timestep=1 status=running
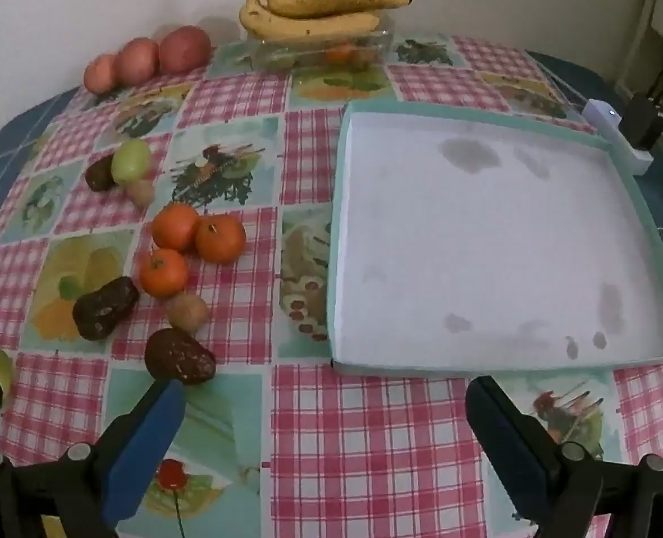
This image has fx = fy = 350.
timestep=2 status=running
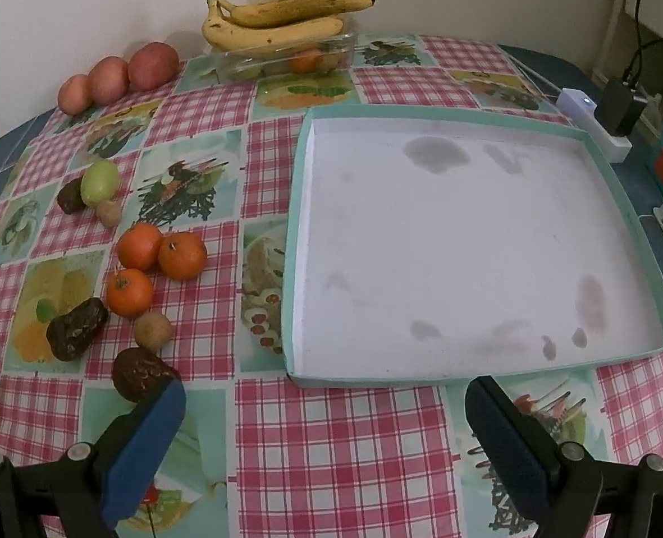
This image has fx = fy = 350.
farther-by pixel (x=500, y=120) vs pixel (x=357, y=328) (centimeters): 7.1
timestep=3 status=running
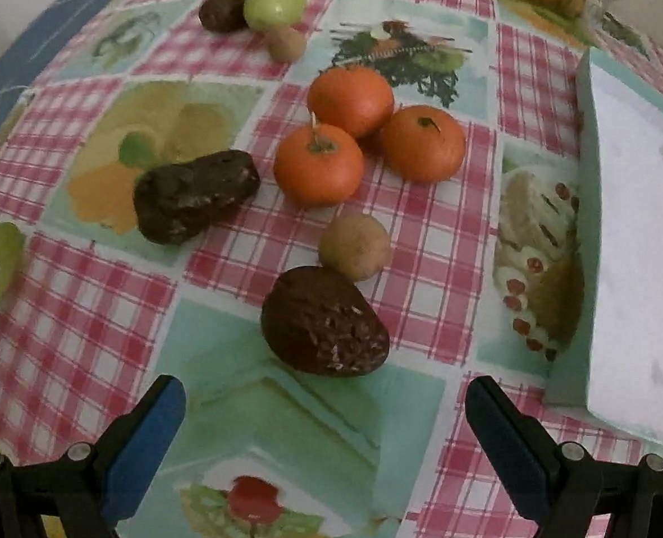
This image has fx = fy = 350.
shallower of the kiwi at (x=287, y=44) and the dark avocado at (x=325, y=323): dark avocado
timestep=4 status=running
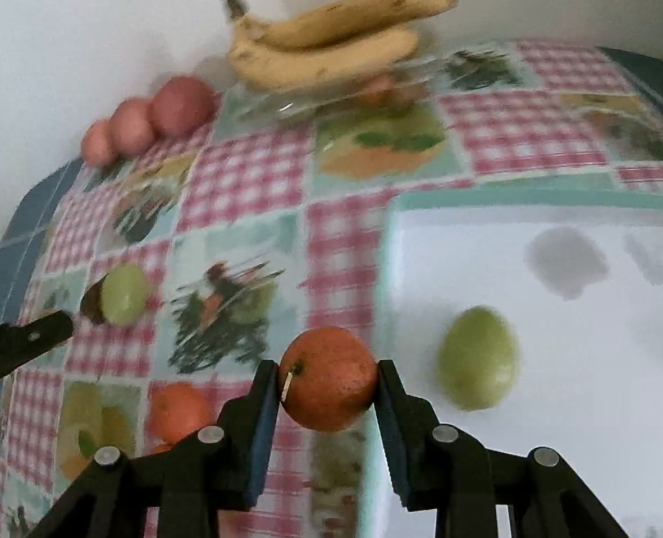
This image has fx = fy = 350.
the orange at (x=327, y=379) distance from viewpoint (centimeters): 10.2
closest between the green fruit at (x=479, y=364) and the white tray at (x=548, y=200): green fruit
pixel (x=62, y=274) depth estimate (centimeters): 32.4
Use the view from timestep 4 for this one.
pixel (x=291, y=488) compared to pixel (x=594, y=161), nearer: pixel (x=291, y=488)
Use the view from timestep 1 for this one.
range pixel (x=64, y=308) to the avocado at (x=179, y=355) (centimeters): 15.1
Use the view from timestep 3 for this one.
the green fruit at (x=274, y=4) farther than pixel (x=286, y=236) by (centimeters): 2.2
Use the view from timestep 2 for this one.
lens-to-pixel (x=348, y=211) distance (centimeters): 26.1
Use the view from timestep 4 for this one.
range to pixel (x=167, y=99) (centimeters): 34.0
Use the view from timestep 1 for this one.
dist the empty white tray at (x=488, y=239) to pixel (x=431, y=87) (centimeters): 21.6
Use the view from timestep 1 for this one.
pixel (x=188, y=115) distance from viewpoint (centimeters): 34.8
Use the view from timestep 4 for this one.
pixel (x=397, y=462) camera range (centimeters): 7.5
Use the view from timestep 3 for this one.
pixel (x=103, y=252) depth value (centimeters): 14.8
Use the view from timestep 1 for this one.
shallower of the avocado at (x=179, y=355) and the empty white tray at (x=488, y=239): avocado
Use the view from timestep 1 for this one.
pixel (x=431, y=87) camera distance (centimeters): 35.1
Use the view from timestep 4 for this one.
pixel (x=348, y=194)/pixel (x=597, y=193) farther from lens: pixel (x=348, y=194)
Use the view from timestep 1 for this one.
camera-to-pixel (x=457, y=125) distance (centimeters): 29.8
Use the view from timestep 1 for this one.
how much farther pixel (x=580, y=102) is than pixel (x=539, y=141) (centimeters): 7.6
